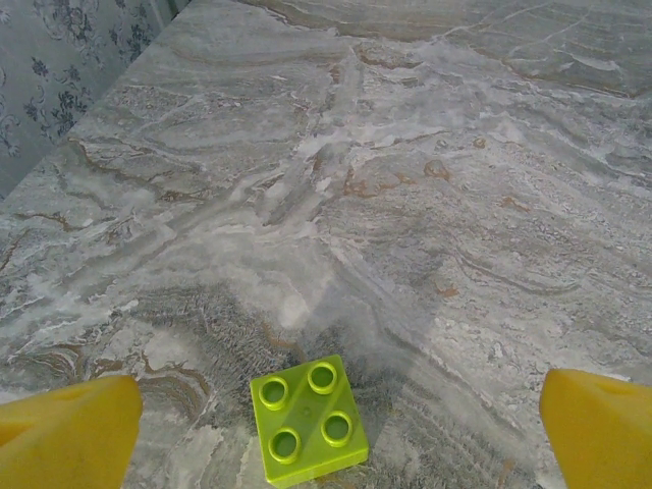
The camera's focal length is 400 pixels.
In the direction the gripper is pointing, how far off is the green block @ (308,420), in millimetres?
19 millimetres
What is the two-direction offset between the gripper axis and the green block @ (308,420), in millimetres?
left: 9 millimetres / down: 31 millimetres
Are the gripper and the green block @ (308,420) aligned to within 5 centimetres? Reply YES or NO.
YES
